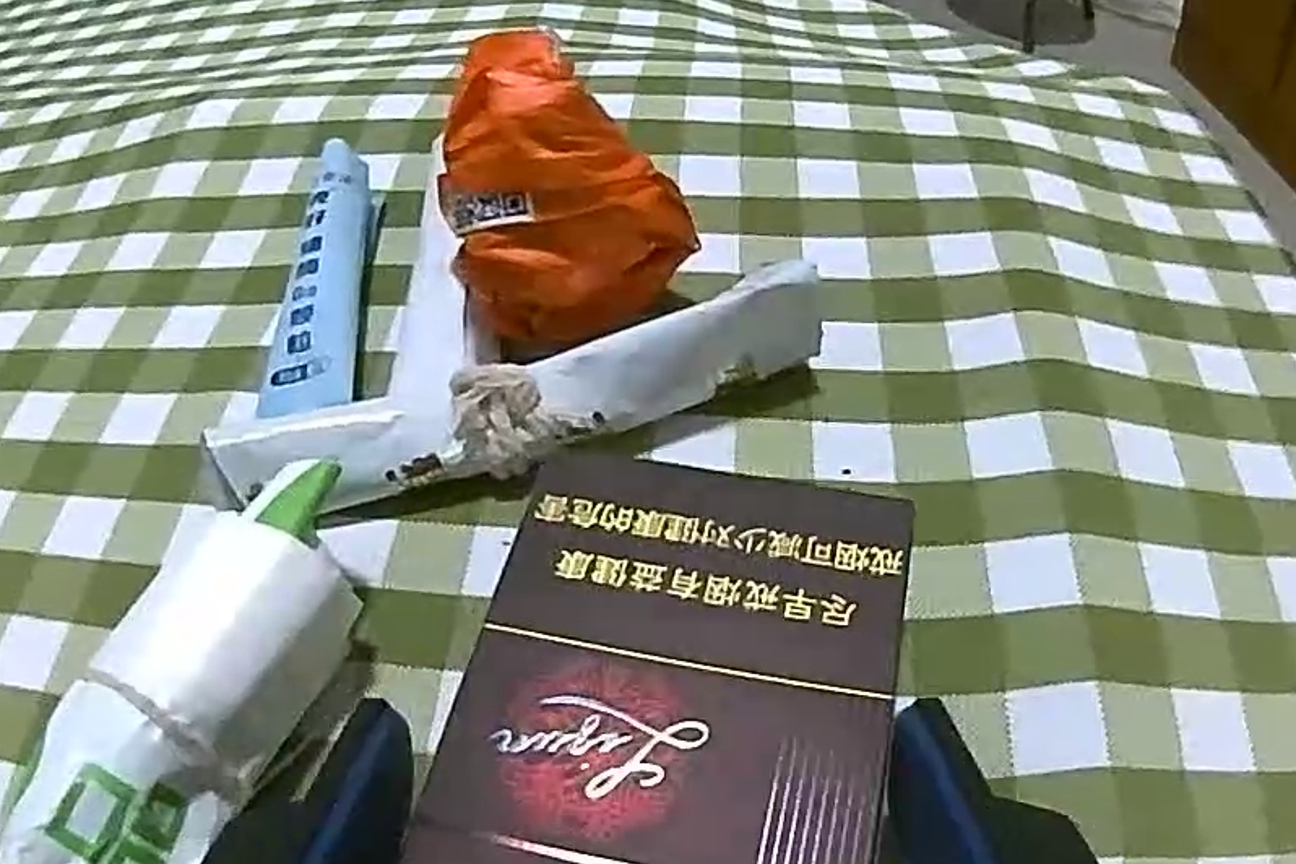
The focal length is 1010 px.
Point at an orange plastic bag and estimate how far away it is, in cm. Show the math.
Pixel: (575, 234)
Edge pixels: (457, 263), (621, 128)
Apparent size = √((621 - 457)² + (263 - 128)²) = 212 px
Real size ≈ 3.7 cm
Distance from the camera = focal length × real size / apparent size = 1010 × 3.7 / 212 = 17.6 cm
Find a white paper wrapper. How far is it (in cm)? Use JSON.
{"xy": [458, 411], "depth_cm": 16.7}
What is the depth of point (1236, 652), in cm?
14.4
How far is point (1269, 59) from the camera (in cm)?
124.4
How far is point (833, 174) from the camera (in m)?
0.23
